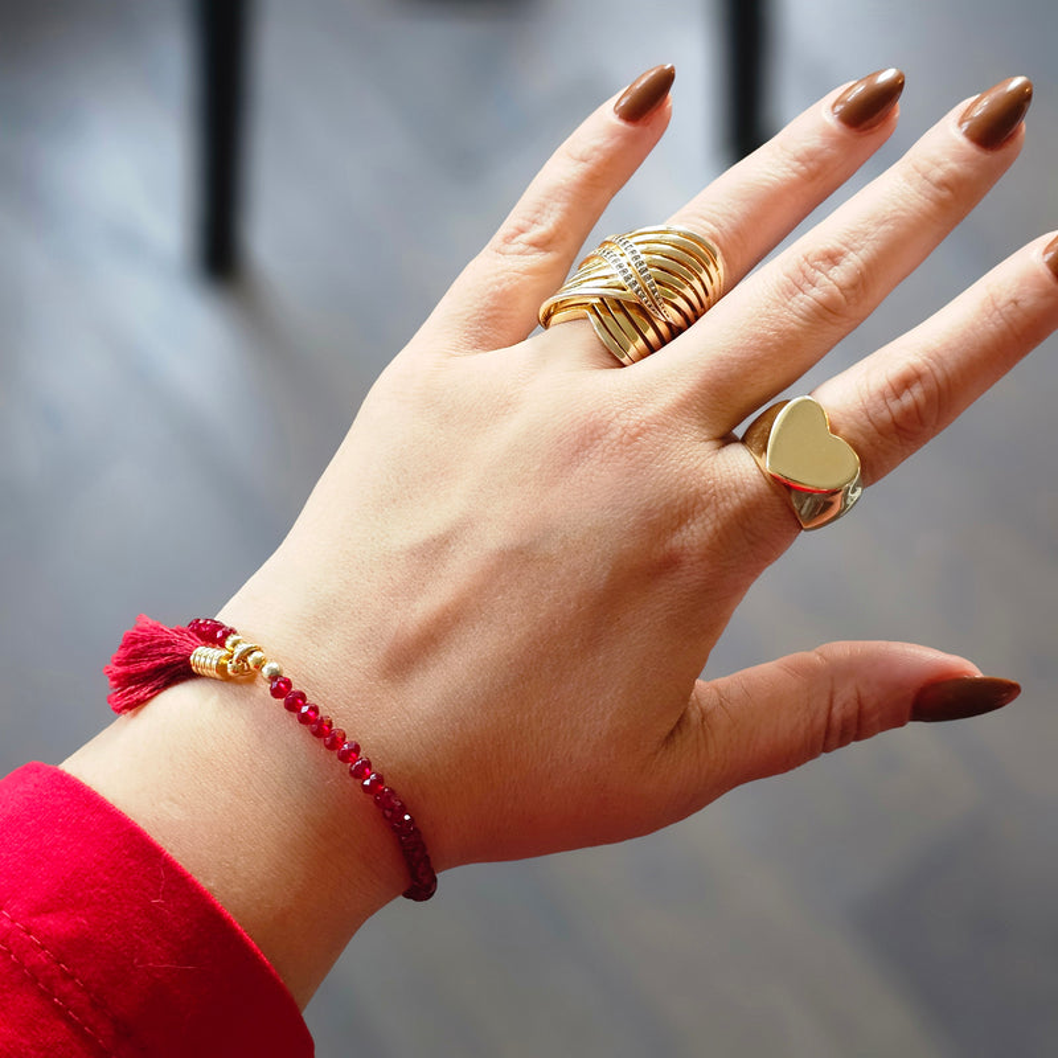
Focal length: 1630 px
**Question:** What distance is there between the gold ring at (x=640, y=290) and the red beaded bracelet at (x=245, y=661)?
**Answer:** 9.6cm or so.

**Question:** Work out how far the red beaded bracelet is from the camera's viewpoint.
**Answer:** Approximately 27.5cm.

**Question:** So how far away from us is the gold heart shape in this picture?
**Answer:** Somewhere near 27.6cm.

